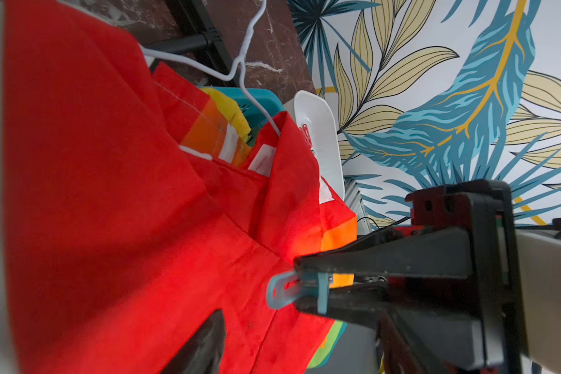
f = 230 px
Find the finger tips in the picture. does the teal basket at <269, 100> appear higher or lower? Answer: The teal basket at <269, 100> is higher in the picture.
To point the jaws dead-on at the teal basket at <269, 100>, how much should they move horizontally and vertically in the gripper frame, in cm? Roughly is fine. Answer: The gripper should go 5 cm left and 4 cm up.
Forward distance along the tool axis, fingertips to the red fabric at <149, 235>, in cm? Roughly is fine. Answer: 3 cm or so.
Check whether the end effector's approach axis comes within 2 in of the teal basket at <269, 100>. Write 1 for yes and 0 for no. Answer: 0
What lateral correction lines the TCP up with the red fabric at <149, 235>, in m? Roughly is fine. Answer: 0.07 m left.
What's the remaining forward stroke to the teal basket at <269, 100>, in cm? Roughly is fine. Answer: About 28 cm.
